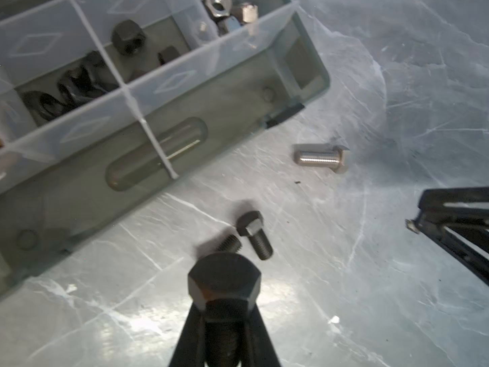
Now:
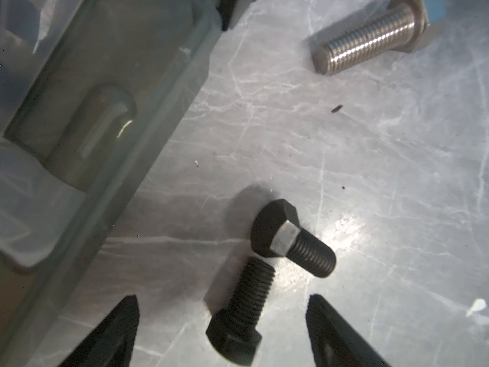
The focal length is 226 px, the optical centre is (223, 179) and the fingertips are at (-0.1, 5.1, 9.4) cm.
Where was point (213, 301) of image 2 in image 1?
[201, 251]
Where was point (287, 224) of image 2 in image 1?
[257, 220]
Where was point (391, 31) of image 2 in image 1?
[328, 160]
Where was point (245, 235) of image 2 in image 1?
[232, 223]
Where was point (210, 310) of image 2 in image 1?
[198, 256]
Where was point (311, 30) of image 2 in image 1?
[298, 141]
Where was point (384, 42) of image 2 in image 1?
[325, 163]
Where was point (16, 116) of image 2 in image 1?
[151, 111]
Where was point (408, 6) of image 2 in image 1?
[338, 153]
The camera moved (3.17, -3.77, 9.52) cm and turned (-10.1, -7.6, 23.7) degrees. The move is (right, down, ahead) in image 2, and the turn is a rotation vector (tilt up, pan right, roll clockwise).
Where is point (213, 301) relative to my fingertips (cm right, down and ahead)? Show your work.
In image 1: (201, 251)
Lens distortion: small
Corrected for the turn = (201, 251) rotated by (10.1, 7.6, -23.7) degrees = (252, 207)
Shift in y = 207 - 301 = -94 px
Pixels from centre = 207 - 179 = 28 px
Depth = (focal length · move down - pixels from centre · move ahead) / shift = (226 · (-3.77) - 28 · 9.52) / (-94) = (-852.02 - 266.56) / (-94) = -1118.58 / (-94) = 11.9 cm
Right of the camera ≈ -0.5 cm
Down from the camera ≈ 6.0 cm
Offset = (right, down, depth) - fingertips = (-0.5, 6.0, 11.9) - (-0.1, 5.1, 9.4) = (-0.4, 0.9, 2.5) cm
If I closed now, would that point be between the fingertips? no
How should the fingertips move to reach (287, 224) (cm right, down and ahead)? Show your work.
In image 1: (257, 220)
Lens distortion: small
Corrected for the turn = (257, 220) rotated by (10.1, 7.6, -23.7) degrees = (293, 158)
Shift in y = 158 - 224 = -66 px
Pixels from centre = 158 - 179 = -21 px
Depth = (focal length · move down - pixels from centre · move ahead) / shift = (226 · (-3.77) - (-21) · 9.52) / (-66) = (-852.02 - (-199.92)) / (-66) = -652.1 / (-66) = 9.9 cm
Right of the camera ≈ 2.8 cm
Down from the camera ≈ 1.8 cm
Offset = (right, down, depth) - fingertips = (2.8, 1.8, 9.9) - (-0.1, 5.1, 9.4) = (2.9, -3.3, 0.5) cm
If I closed now, would that point be between the fingertips? no
